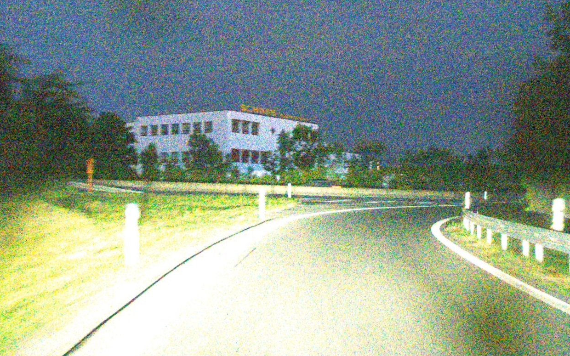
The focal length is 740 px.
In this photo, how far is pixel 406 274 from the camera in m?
12.3

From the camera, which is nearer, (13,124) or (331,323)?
(331,323)

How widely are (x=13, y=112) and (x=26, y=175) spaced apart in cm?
311

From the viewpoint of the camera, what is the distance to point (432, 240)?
20.2 metres

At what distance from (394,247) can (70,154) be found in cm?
843

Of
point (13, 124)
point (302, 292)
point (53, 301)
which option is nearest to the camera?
point (53, 301)

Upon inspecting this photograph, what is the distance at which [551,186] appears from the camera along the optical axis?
19930 millimetres

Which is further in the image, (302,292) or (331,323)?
(302,292)

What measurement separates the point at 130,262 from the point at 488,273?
243 inches

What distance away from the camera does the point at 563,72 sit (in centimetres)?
1796

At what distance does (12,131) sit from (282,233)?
756 cm

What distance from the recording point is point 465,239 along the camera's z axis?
21.3 meters

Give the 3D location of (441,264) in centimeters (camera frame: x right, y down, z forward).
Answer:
(302, 158, 1422)

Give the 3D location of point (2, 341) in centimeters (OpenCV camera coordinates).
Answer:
(-255, 141, 679)

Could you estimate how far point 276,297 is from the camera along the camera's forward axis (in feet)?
31.0

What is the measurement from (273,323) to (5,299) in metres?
3.49

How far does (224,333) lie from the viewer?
7226 mm

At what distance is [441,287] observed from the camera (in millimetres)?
10995

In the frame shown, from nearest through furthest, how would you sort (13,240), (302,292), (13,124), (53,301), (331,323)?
1. (331,323)
2. (53,301)
3. (302,292)
4. (13,240)
5. (13,124)

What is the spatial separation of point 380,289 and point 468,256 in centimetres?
592

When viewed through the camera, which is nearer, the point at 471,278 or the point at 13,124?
the point at 471,278

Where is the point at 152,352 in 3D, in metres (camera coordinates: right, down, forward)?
(-1.13, 1.43, 6.41)

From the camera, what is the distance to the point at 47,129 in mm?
18934
